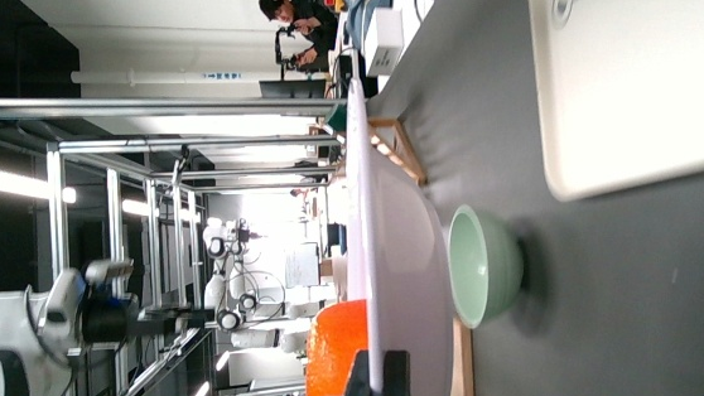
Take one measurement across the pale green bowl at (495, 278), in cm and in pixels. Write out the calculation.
True size ≈ 11.7 cm
Opposite edges: (485, 212), (485, 320)
Apparent size = 320 - 212 = 108 px
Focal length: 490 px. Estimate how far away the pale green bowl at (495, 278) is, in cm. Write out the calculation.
Depth = focal length × true size / apparent size = 490 × 11.7 / 108 = 53.1 cm
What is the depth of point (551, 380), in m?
0.48
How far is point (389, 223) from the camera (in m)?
0.18
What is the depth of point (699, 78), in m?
0.28
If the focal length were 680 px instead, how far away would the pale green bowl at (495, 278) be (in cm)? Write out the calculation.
Depth = focal length × true size / apparent size = 680 × 11.7 / 108 = 73.7 cm
